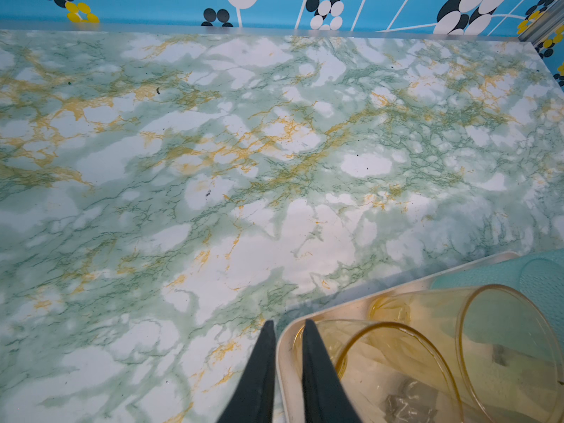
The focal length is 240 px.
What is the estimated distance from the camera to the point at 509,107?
46.6 cm

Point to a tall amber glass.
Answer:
(392, 366)

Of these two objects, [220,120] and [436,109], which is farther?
[436,109]

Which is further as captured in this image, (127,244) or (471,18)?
(471,18)

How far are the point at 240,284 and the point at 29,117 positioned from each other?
315mm

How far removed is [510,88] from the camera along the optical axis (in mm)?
487

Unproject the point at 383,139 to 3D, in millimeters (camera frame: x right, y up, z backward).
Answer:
(165, 110, -378)

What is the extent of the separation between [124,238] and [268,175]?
0.183 meters

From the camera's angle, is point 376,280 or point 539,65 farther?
point 539,65

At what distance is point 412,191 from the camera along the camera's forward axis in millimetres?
360

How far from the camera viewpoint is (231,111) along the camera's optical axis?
1.109 ft

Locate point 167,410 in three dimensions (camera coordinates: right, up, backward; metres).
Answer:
(-0.109, -0.176, -0.235)

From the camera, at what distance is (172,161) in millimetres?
301

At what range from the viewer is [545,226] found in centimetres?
39.0

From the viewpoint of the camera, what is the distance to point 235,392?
0.065m

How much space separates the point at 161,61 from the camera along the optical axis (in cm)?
33.8

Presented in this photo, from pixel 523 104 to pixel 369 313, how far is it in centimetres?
55.0

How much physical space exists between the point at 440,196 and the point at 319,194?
19.7cm
